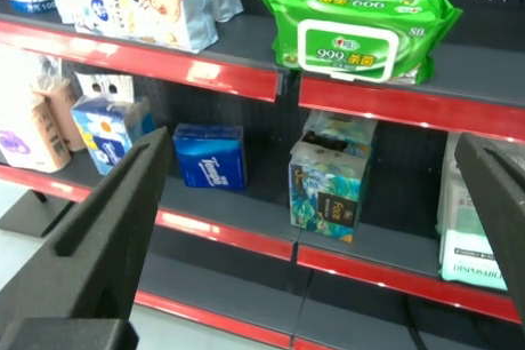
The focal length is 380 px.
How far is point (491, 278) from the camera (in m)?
0.668
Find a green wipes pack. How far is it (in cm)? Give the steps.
Location: (361, 33)
Opposite edges: (278, 27), (440, 39)
Size in pixels = √((440 - 278)² + (39 - 27)²) = 162 px
Physical size ≈ 18.4 cm
Distance = focal length × physical size / size in pixels = 380 × 18.4 / 162 = 43.2 cm
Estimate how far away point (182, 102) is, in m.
0.995
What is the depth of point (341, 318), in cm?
100.5
